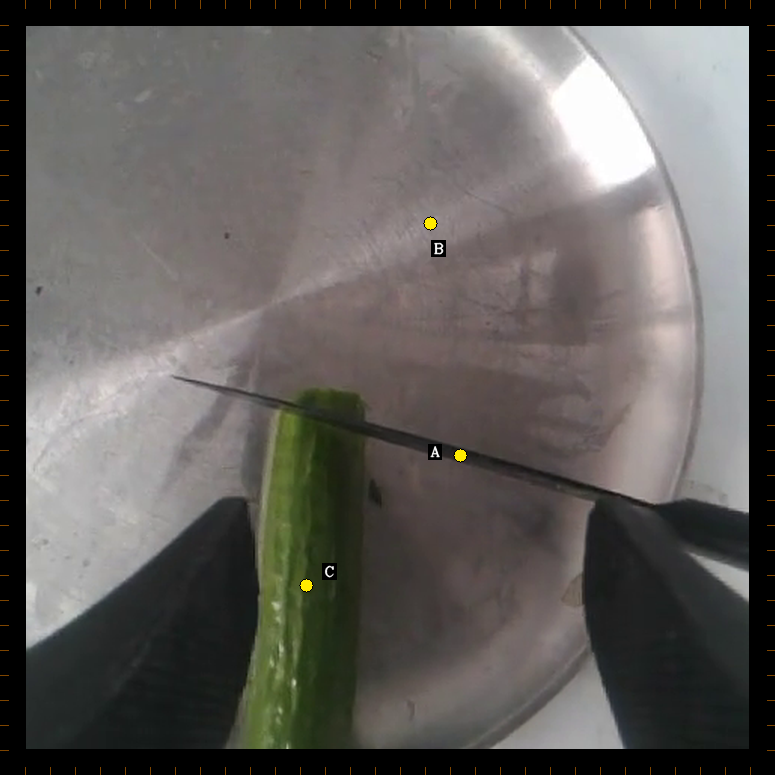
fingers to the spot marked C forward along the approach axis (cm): 4
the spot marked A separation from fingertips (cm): 9
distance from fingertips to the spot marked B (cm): 12
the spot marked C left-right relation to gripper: left
